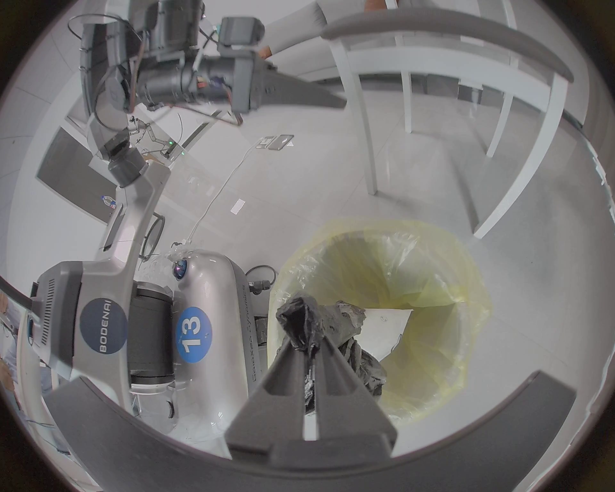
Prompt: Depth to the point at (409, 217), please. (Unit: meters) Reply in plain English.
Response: About 0.346 m from the camera.

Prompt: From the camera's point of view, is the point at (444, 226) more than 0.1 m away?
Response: yes

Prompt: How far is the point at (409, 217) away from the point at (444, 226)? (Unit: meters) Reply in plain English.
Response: 0.081 m

